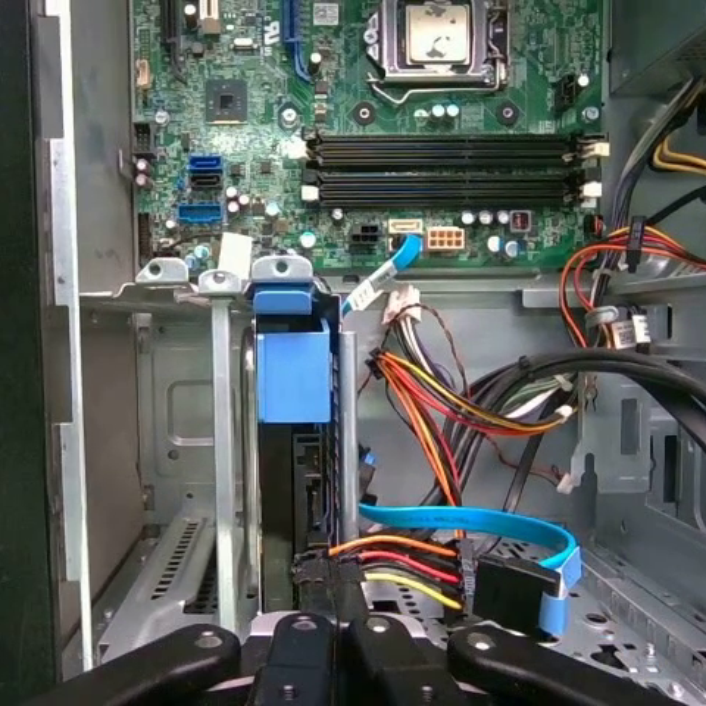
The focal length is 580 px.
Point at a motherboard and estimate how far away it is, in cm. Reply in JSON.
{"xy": [325, 131], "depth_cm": 30.9}
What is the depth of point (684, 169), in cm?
26.9
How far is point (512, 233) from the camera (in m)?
0.311
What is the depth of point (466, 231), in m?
0.311
